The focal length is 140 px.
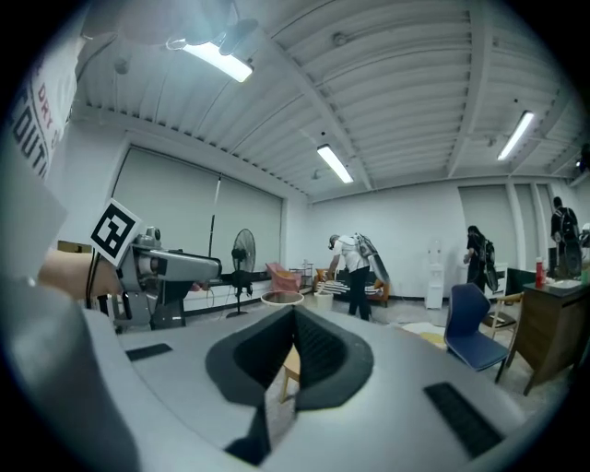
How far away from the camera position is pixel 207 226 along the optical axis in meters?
2.331

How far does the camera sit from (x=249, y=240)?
6.995 feet

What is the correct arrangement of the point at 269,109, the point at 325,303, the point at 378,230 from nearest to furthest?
the point at 269,109, the point at 325,303, the point at 378,230

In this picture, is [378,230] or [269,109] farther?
[378,230]

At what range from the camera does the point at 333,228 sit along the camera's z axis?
396.2cm

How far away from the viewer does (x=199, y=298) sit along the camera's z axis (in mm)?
1897

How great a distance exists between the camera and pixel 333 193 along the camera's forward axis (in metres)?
3.925

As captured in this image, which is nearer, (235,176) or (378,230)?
(235,176)

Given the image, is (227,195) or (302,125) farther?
(227,195)

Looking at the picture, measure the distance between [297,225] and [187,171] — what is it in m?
2.939

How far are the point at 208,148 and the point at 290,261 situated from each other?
3184 millimetres

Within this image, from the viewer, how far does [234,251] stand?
2013 millimetres

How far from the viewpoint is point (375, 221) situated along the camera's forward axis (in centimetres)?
329.8

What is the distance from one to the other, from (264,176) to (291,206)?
113.8cm

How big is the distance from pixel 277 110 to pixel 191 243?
2.512m

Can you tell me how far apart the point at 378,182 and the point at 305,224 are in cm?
238.8

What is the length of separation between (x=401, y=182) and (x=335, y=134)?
91.40 inches

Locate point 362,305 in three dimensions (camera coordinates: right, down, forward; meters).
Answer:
(0.955, 1.023, 1.803)

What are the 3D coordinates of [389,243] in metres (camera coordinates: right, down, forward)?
(2.248, 0.192, 3.034)

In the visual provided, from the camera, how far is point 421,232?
2.595 meters

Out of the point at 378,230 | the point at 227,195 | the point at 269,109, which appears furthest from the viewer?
the point at 378,230

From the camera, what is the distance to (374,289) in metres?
2.555

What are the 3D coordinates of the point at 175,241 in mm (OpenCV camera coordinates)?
(-2042, 85, 1880)
